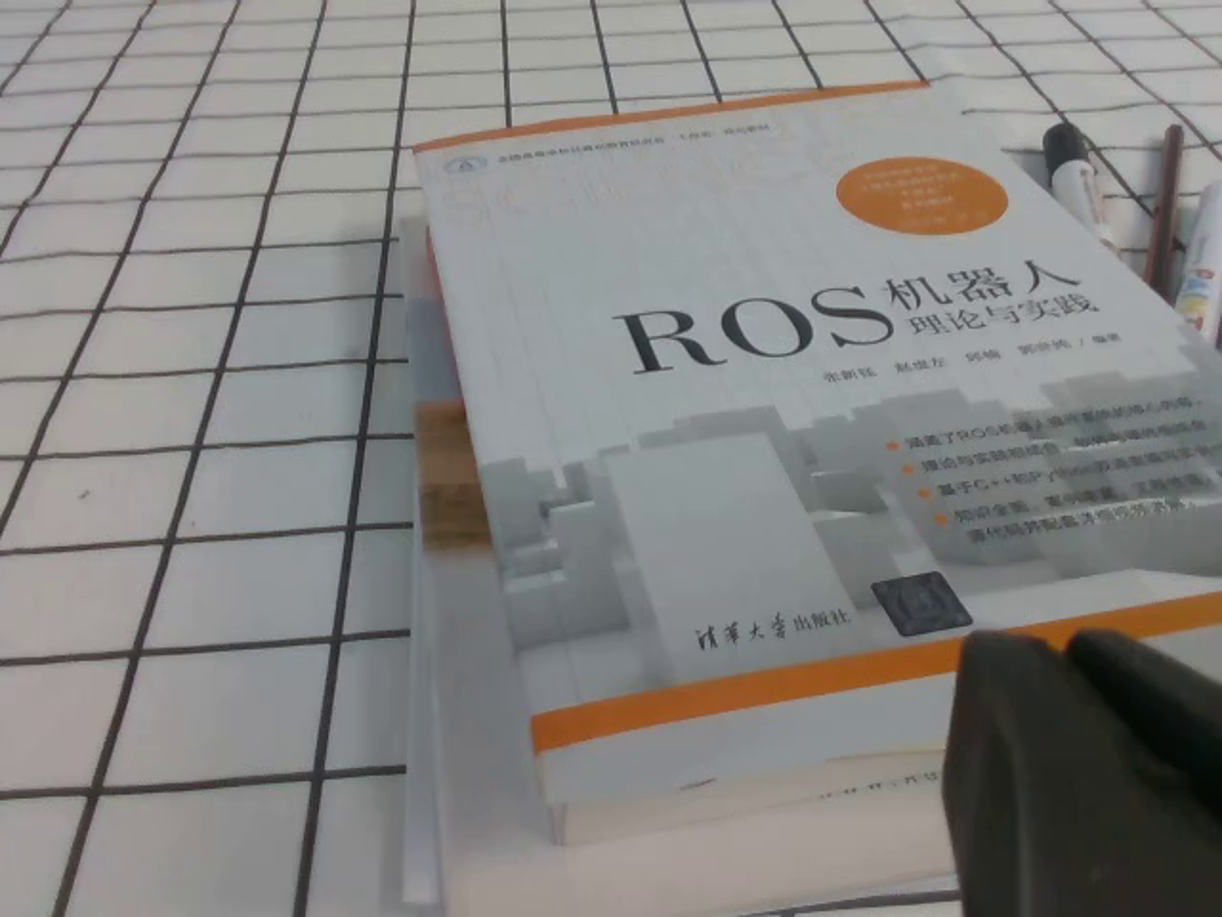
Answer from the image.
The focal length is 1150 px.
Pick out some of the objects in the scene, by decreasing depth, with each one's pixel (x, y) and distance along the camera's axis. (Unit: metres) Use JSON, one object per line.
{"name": "white marker pen", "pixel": [1066, 155], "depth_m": 0.444}
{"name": "brown wooden stick", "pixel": [1158, 270], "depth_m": 0.395}
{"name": "white marker pen", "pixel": [1198, 298], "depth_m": 0.362}
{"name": "white ROS book", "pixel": [776, 405], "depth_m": 0.279}

